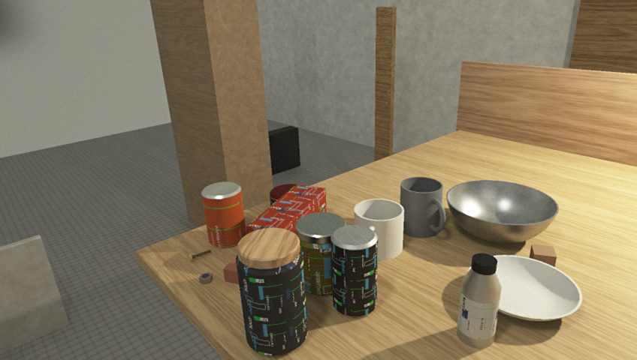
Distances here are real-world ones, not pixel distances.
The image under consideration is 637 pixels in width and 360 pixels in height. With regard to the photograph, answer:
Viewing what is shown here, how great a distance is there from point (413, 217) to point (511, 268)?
7.51 inches

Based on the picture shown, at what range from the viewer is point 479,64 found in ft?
4.456

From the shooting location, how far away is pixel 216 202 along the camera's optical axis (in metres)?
0.780

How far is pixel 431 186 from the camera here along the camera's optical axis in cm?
85.6

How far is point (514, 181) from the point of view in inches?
41.72

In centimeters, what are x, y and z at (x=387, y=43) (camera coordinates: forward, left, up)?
(239.4, -38.7, 75.9)

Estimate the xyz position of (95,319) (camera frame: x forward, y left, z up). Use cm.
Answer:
(190.3, 98.5, -62.0)

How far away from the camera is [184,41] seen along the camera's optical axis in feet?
6.843

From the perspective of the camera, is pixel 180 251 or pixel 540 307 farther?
pixel 180 251

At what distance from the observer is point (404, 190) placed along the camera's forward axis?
813mm

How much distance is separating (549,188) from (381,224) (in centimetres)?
51.8

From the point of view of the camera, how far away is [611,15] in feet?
7.419

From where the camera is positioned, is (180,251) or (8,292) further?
(8,292)

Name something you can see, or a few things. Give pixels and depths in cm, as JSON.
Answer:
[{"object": "jar", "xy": [273, 290], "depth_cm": 52.0}, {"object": "mug", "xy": [382, 228], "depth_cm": 73.8}, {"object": "can", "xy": [224, 214], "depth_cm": 79.0}, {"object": "bottle", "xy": [479, 302], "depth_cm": 53.7}]

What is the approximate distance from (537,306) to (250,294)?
418mm

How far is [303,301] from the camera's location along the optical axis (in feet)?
1.845

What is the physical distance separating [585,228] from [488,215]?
0.582 ft

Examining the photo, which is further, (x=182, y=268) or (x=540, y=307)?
(x=182, y=268)
